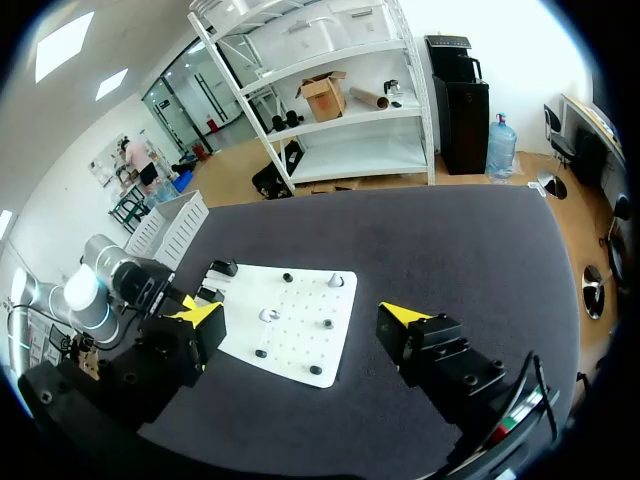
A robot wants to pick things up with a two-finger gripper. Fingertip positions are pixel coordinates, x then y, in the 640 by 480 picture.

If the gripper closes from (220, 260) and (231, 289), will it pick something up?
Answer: No

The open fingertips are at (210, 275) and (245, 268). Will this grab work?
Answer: Yes

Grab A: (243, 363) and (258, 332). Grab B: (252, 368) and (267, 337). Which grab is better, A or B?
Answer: B

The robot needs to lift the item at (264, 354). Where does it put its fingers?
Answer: [[259, 365], [265, 344]]

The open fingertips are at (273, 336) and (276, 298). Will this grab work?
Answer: Yes

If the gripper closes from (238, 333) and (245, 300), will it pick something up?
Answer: No

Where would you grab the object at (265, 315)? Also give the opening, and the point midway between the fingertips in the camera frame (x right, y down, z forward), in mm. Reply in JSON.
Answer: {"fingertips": [[268, 329], [271, 305]], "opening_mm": 38, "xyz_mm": [-53, 119, 281]}

